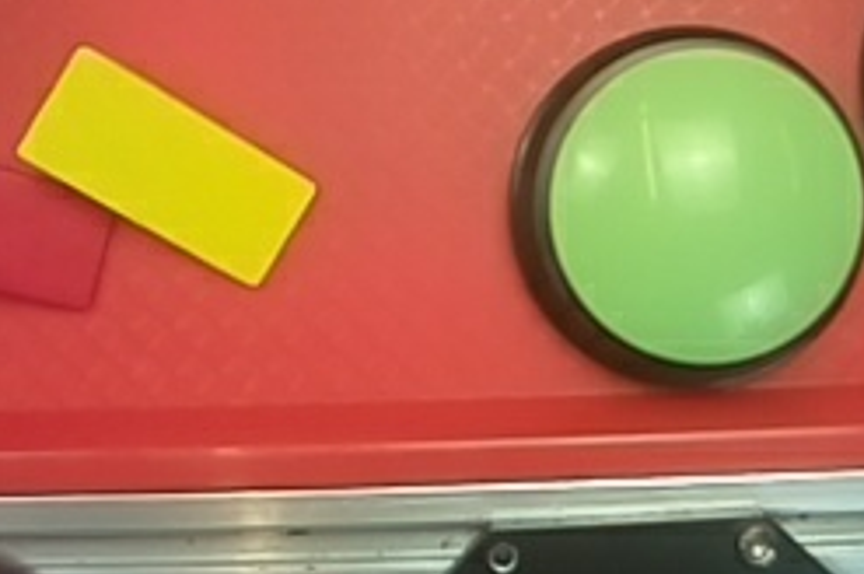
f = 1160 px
**Question:** For a grab at the centre of this view, which way should the robot correct to get the yellow wedge block at pixel [117, 138], left or right?
**Answer:** left

**Question:** If this photo were mirrored side-to-side, on which side of centre would the yellow wedge block at pixel [117, 138] be: right or left?
**Answer:** right

